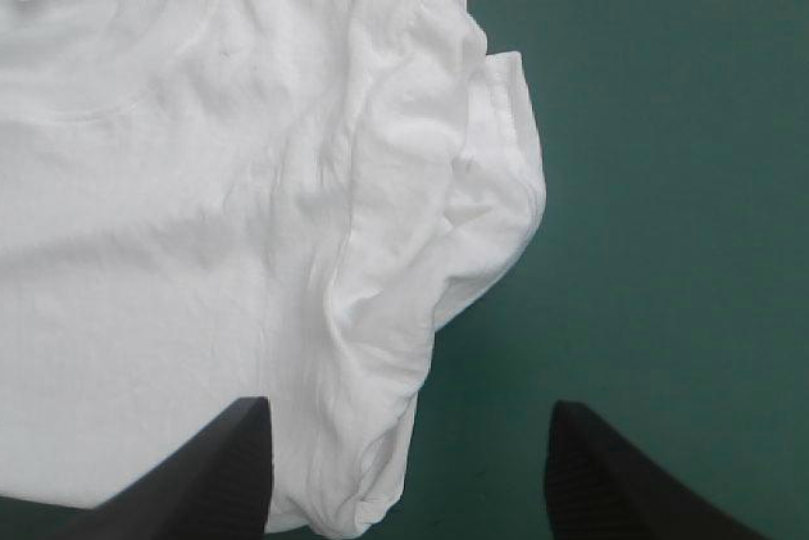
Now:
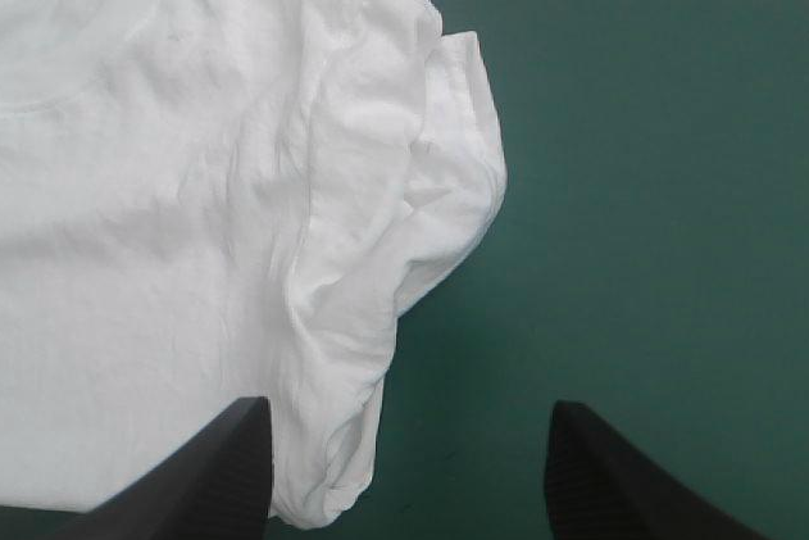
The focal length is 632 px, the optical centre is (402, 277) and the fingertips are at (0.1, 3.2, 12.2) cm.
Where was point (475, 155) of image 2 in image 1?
[515, 174]
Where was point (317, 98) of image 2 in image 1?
[362, 114]
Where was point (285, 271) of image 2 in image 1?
[324, 283]
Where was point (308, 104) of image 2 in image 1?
[353, 120]
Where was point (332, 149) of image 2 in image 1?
[375, 165]
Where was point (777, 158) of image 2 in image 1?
out of view
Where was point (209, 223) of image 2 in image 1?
[252, 234]
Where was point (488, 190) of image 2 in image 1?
[527, 209]
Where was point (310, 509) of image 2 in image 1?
[342, 521]
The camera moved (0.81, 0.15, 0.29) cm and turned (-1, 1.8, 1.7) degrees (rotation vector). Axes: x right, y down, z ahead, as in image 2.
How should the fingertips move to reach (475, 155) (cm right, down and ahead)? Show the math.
In image 1: (515, 174)
Lens distortion: small
Corrected for the turn = (515, 174) rotated by (1, -1.8, -1.7) degrees = (492, 160)
Disparity in x = 492 - 475 = 17 px
Pixels from centre = 492 - 402 = 90 px
Depth = (focal length × move right - pixels from centre × move ahead) / disparity = (632 × 0.81 - 90 × 0.29) / 17 = (511.92 - 26.1) / 17 = 485.82 / 17 = 28.6 cm
Right of the camera = (x - centre x) × depth / focal length = (475 - 402) × 28.6 / 632 = 3.3 cm
Down from the camera = (y - centre y) × depth / focal length = (155 - 277) × 28.6 / 632 = -5.5 cm
From the fingertips = (right, down, depth) - fingertips = (3.3, -5.5, 28.6) - (0.1, 3.2, 12.2) = (3.2, -8.7, 16.4) cm
Between the fingers? no
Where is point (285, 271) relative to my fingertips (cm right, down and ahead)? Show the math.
In image 1: (324, 283)
Lens distortion: small
Corrected for the turn = (324, 283) rotated by (1, -1.8, -1.7) degrees = (304, 275)
Disparity in x = 304 - 285 = 19 px
Pixels from centre = 304 - 402 = -98 px
Depth = (focal length × move right - pixels from centre × move ahead) / disparity = (632 × 0.81 - (-98) × 0.29) / 19 = (511.92 - (-28.42)) / 19 = 540.34 / 19 = 28.4 cm
Right of the camera = (x - centre x) × depth / focal length = (285 - 402) × 28.4 / 632 = -5.3 cm
Down from the camera = (y - centre y) × depth / focal length = (271 - 277) × 28.4 / 632 = -0.3 cm
From the fingertips = (right, down, depth) - fingertips = (-5.3, -0.3, 28.4) - (0.1, 3.2, 12.2) = (-5.4, -3.5, 16.2) cm
Between the fingers? no
